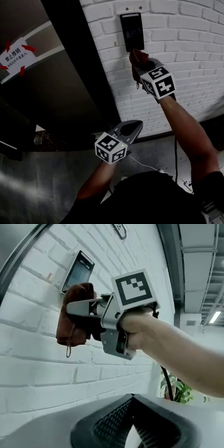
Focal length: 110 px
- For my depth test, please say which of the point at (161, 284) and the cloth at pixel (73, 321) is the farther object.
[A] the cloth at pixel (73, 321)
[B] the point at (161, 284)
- B
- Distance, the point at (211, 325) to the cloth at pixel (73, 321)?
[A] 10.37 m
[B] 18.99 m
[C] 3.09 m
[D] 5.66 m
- D
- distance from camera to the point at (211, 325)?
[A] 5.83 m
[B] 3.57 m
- B
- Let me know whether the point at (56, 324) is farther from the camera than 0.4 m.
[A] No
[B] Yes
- A
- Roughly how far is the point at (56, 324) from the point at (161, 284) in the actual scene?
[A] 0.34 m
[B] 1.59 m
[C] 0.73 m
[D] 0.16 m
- B
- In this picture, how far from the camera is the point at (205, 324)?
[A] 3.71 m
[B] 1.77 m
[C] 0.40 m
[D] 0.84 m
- A
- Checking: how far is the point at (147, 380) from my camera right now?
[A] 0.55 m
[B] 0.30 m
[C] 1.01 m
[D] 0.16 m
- C
